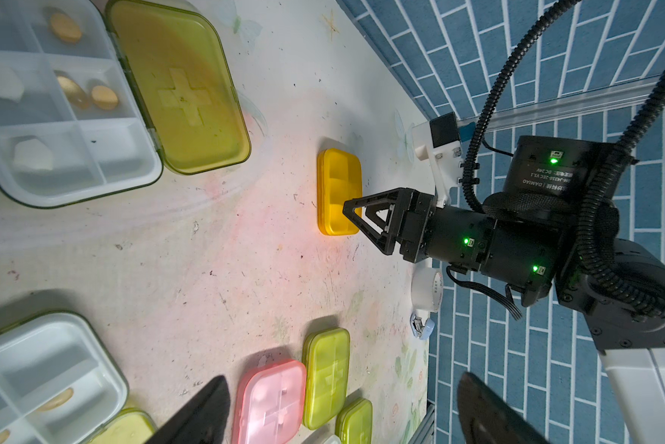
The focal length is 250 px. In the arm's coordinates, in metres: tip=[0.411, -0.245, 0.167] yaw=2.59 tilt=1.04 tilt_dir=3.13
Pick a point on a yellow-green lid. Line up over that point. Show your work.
Yellow-green lid: at (168, 40)
Where the gripper would land: (167, 308)
Gap right in the picture ≈ 0.000 m
Gap up in the picture ≈ 0.176 m
Picture right, in the arm's axes = (cos(yaw), sin(yaw)) = (cos(2.59), sin(2.59)) = (-0.852, 0.524)
Picture up, in the arm's axes = (-sin(yaw), cos(yaw)) = (-0.524, -0.852)
Move = gap right × picture right + gap up × picture up = 0.000 × (-0.852, 0.524) + 0.176 × (-0.524, -0.852) = (-0.092, -0.150) m
New position = tip + move = (0.411, -0.245) + (-0.092, -0.150) = (0.319, -0.395) m
Distance to move = √((-0.092)² + (-0.150)²) = 0.176 m
Lined up to begin with (within 0.02 m)? 0.176 ≥ 0.02, so no
